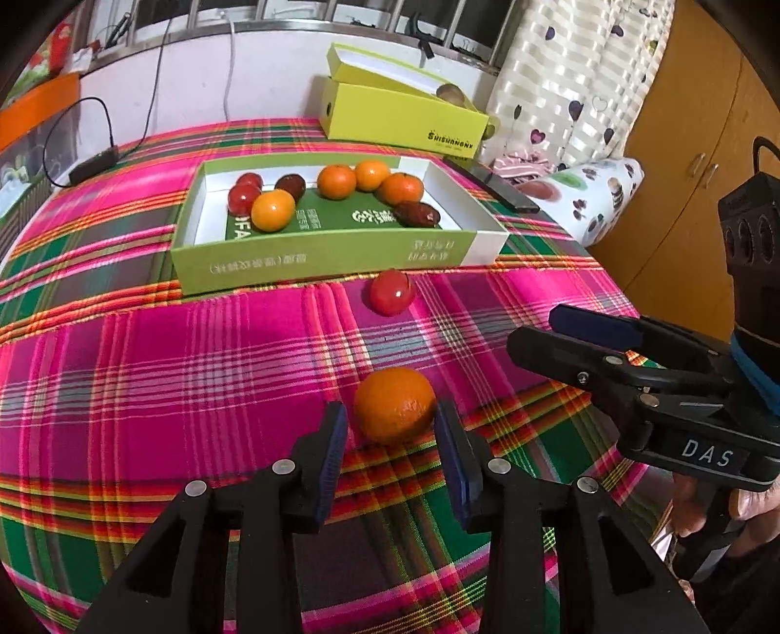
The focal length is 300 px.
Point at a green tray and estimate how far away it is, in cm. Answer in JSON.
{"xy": [322, 256], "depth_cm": 17.7}
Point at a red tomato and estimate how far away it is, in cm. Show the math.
Location: (391, 291)
Endpoints: (373, 310), (408, 276)
Apparent size = √((408 - 373)² + (310 - 276)²) = 49 px
True size ≈ 2.9 cm
Distance = focal length × true size / apparent size = 300 × 2.9 / 49 = 17.8 cm
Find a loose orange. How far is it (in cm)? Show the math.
Location: (394, 412)
Endpoints: (388, 445), (400, 366)
Apparent size = √((400 - 388)² + (445 - 366)²) = 80 px
True size ≈ 3.4 cm
Distance = focal length × true size / apparent size = 300 × 3.4 / 80 = 12.8 cm
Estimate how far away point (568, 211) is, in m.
0.477
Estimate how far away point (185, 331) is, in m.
0.143
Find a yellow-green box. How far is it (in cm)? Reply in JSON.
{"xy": [405, 115], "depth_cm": 38.7}
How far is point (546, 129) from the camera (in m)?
0.604
